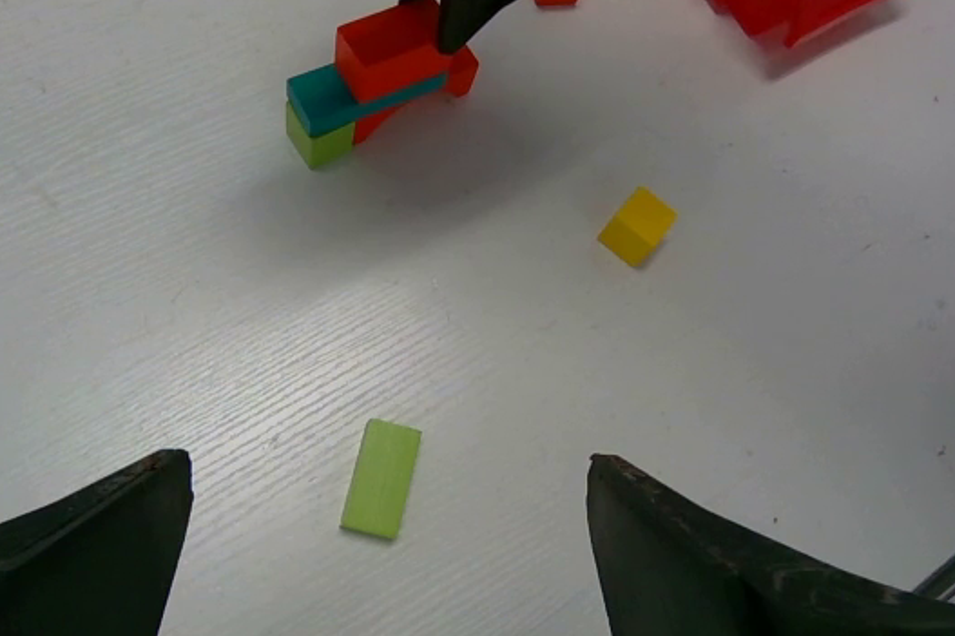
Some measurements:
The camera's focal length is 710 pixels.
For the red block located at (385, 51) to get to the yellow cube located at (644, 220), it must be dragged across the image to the right.
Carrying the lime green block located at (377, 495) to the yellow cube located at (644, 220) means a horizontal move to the right in the frame.
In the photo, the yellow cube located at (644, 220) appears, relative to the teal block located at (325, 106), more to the right.
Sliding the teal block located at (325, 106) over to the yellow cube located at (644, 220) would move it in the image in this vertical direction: down.
